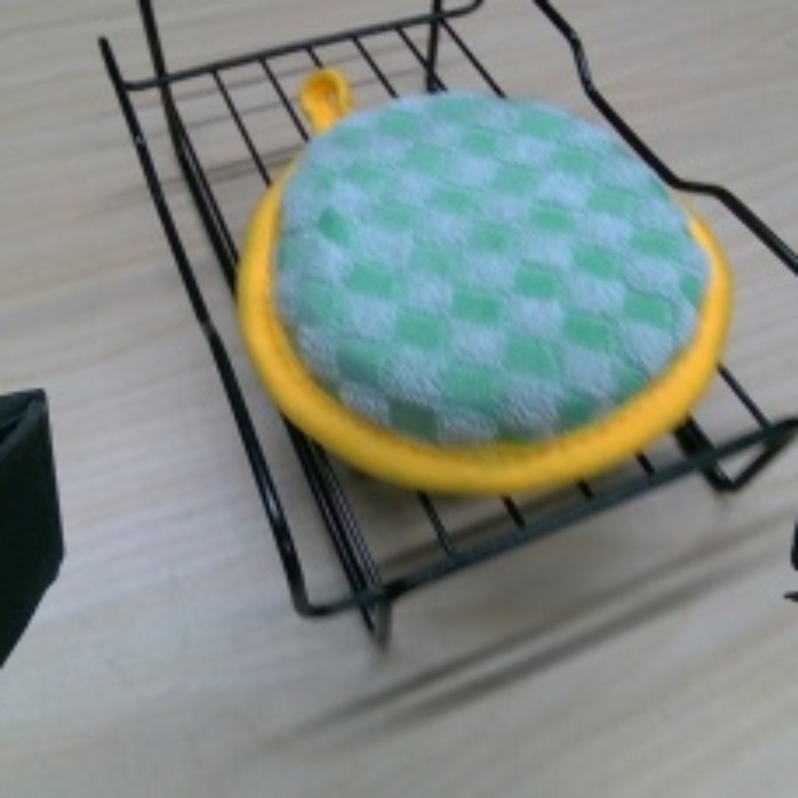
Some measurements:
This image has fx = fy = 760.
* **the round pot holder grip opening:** 12 centimetres.
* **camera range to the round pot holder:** 17 centimetres.
